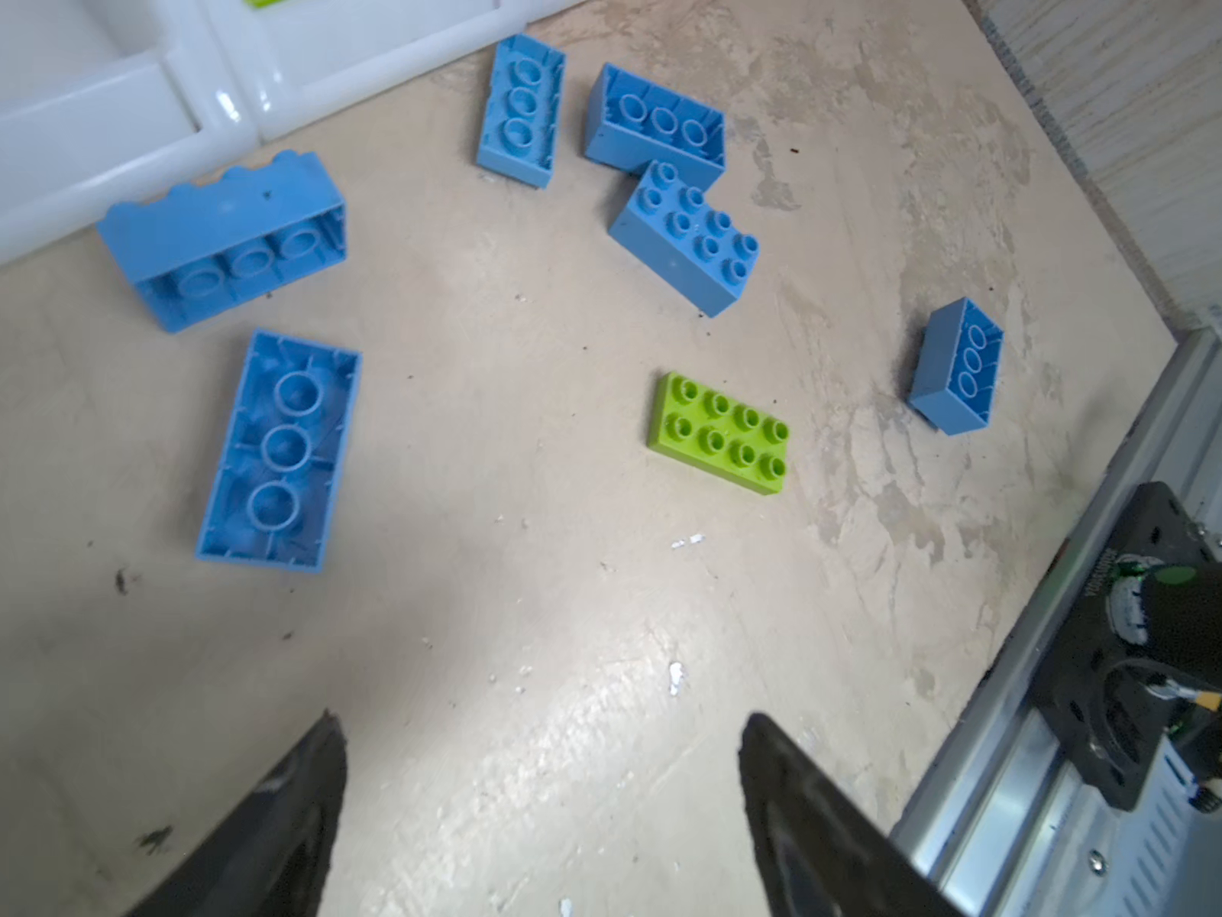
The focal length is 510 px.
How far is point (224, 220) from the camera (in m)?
0.149
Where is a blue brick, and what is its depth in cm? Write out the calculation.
Position in the image: (680, 237)
Edge pixels: (633, 193), (744, 285)
Size in the image = √((744 − 633)² + (285 − 193)²) = 144 px
Actual size ≈ 6.1 cm
Distance from the camera = focal length × actual size / size in the image = 510 × 6.1 / 144 = 21.6 cm
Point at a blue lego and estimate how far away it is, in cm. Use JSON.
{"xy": [207, 246], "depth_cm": 14.6}
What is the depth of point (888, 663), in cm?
23.6
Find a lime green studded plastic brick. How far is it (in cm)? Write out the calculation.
Position in the image: (711, 431)
Edge pixels: (654, 407), (784, 459)
Size in the image = √((784 − 654)² + (459 − 407)²) = 140 px
Actual size ≈ 6.2 cm
Distance from the camera = focal length × actual size / size in the image = 510 × 6.2 / 140 = 22.6 cm
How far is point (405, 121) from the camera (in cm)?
21.3
